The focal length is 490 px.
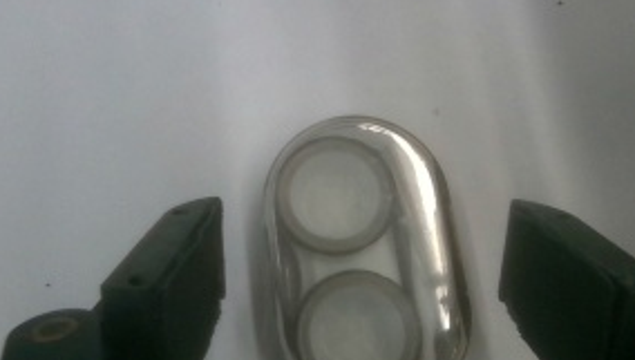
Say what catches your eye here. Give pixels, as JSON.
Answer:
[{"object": "clear oval case", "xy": [361, 264]}]

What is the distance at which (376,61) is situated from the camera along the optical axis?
0.434 feet

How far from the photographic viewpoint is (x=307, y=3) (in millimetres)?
137

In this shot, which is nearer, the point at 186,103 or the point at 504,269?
the point at 504,269

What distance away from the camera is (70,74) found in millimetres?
129

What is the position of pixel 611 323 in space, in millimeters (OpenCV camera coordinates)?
(39, 19, 64)

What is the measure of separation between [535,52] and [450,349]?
88 millimetres

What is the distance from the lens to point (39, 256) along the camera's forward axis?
116 mm

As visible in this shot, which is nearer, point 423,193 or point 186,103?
point 423,193

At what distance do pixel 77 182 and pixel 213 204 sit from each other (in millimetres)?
49

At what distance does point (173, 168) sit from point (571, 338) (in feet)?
0.308

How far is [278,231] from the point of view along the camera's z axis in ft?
0.327

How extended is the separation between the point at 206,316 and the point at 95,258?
4.8cm

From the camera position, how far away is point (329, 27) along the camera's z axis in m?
0.135

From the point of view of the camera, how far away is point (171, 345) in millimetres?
65

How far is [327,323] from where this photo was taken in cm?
9.4

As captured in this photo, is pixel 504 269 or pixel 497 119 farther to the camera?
pixel 497 119

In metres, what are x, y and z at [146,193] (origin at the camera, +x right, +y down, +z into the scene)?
(-0.042, 0.003, 0.121)
